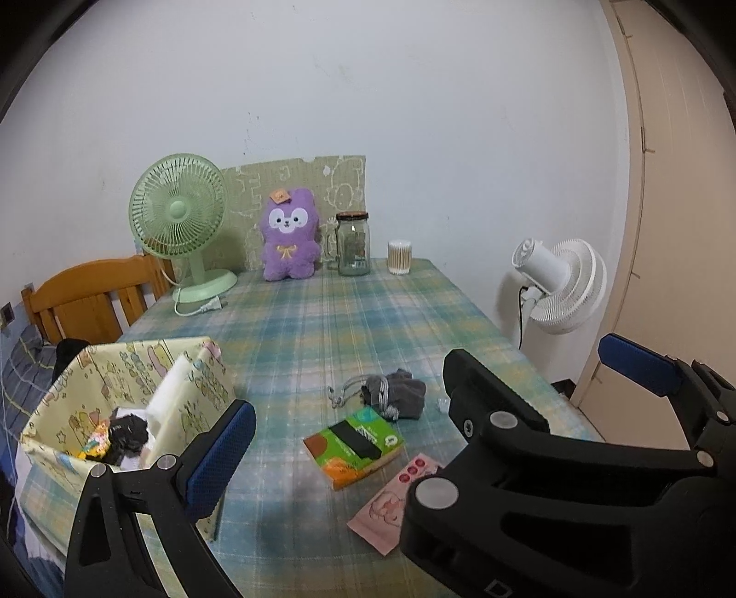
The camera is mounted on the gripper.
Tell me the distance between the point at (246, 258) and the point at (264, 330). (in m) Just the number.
0.358
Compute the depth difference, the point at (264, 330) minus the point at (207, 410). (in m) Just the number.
0.241
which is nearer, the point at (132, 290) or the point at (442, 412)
point at (442, 412)
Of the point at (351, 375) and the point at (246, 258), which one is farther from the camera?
point at (246, 258)
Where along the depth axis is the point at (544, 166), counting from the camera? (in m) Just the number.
0.668
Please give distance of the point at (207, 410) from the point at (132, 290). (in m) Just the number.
0.751
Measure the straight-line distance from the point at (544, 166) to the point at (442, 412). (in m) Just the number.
0.846
